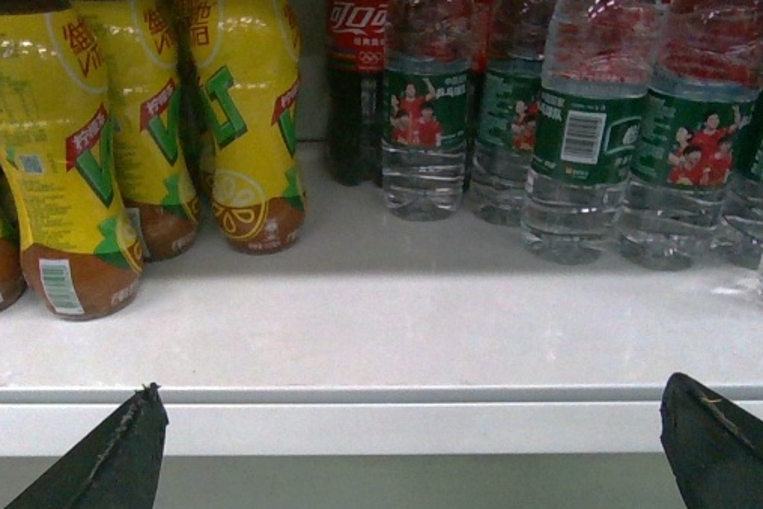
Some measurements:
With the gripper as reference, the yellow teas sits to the left.
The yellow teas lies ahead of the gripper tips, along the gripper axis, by twenty-two centimetres.
